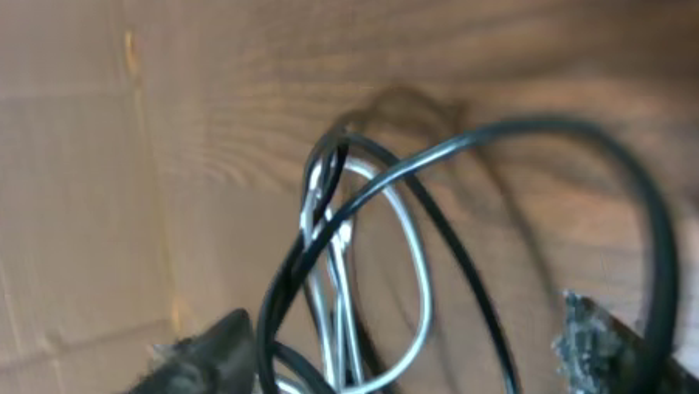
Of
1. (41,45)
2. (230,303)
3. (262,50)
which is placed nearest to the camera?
(262,50)

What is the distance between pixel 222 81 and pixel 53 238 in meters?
0.543

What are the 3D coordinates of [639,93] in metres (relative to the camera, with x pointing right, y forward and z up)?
(0.067, 0.109, 0.024)

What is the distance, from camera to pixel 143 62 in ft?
2.396

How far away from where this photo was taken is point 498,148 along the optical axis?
15.2 centimetres

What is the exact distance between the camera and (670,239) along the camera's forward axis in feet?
0.357

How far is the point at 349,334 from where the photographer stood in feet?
0.862

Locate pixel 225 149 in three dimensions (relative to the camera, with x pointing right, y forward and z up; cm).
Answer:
(-10.2, 43.0, 4.0)

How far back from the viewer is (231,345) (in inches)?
3.51

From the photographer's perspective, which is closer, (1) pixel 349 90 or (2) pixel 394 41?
(2) pixel 394 41

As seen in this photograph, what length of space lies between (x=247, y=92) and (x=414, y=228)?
0.201 meters

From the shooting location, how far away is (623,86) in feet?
0.367

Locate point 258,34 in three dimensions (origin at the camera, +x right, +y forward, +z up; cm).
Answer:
(-5.6, 31.6, 10.1)

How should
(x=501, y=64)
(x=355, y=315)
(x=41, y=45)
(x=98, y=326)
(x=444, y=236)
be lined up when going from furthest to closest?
(x=98, y=326)
(x=41, y=45)
(x=355, y=315)
(x=444, y=236)
(x=501, y=64)

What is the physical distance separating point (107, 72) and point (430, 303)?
76.7cm

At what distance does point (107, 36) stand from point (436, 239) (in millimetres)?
782

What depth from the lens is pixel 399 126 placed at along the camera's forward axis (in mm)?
197

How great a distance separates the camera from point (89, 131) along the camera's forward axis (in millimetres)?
803

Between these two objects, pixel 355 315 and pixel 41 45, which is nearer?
pixel 355 315

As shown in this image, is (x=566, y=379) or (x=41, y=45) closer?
(x=566, y=379)

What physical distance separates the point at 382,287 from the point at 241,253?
23.5 cm

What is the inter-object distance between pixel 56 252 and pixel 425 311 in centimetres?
76.0

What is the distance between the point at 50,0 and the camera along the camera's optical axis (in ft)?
2.526
